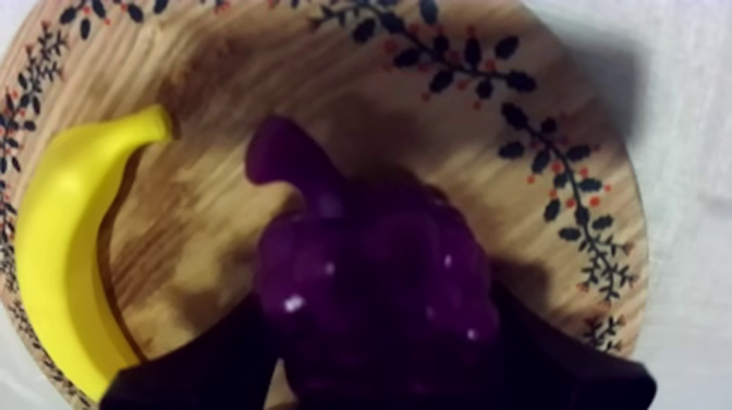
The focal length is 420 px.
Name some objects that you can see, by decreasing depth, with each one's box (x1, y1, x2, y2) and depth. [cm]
- yellow toy banana: [15, 106, 171, 401], 11.9 cm
- round wooden plate: [0, 0, 647, 408], 11.6 cm

